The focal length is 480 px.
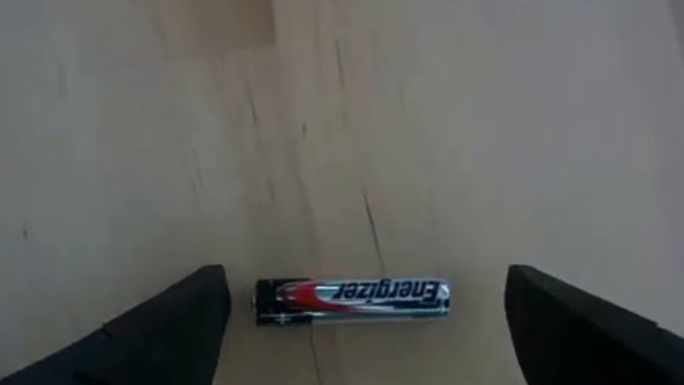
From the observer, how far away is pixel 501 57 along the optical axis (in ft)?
0.407

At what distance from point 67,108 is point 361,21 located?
0.229ft

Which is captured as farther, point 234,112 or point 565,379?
point 234,112

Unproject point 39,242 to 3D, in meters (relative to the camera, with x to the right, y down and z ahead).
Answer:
(-0.064, 0.010, 0.097)

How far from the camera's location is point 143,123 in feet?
0.343

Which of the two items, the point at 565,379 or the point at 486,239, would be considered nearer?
the point at 565,379

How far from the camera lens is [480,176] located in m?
0.119

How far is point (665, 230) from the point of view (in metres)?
0.128

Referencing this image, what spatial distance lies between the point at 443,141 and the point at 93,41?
0.273ft

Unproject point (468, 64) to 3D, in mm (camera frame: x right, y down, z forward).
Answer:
(31, -31, 122)

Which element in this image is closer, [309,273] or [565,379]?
[565,379]

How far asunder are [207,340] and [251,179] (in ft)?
0.118

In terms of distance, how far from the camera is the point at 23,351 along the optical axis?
94 mm

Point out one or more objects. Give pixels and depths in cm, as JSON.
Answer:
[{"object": "single battery", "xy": [352, 296], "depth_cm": 10.6}]

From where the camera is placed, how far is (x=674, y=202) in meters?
0.130

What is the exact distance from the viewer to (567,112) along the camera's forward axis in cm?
12.6

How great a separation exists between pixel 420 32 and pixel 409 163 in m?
0.033

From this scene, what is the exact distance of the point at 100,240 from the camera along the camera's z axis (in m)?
0.100
